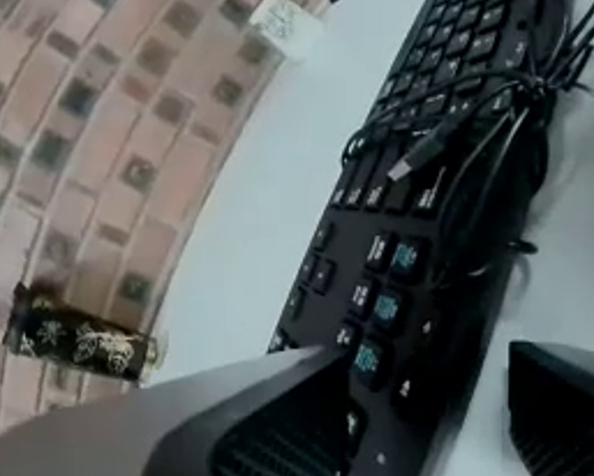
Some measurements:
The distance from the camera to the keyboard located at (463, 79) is 11.8 cm.
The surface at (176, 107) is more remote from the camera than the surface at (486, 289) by 40.7 cm.
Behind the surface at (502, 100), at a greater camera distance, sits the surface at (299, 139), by 23.1 cm.
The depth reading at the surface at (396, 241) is 12.7 cm.
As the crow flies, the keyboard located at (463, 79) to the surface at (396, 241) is 7.1 cm.
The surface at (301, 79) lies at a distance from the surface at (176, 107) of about 20.8 cm.
